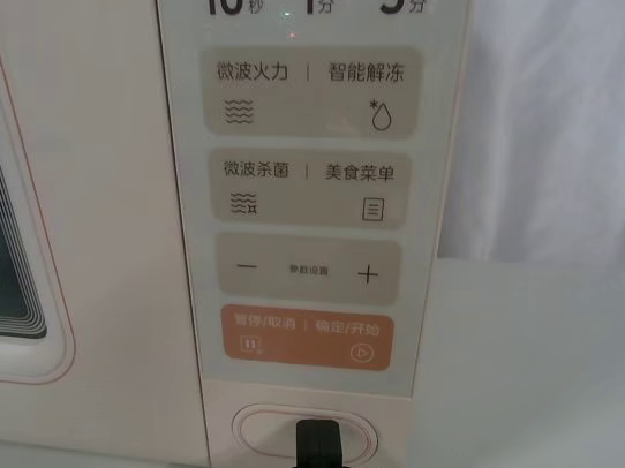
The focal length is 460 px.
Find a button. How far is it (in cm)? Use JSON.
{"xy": [261, 431], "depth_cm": 18.3}
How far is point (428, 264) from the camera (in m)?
0.140
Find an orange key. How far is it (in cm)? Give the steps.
Location: (307, 337)
Endpoints: (222, 330), (392, 344)
Span in the image = √((392 − 222)² + (344 − 330)²) = 171 px
Physical span ≈ 6.0 cm
Depth = focal length × physical span / span in the image = 460 × 6.0 / 171 = 16.1 cm
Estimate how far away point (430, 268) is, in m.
0.141
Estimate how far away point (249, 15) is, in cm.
11.5
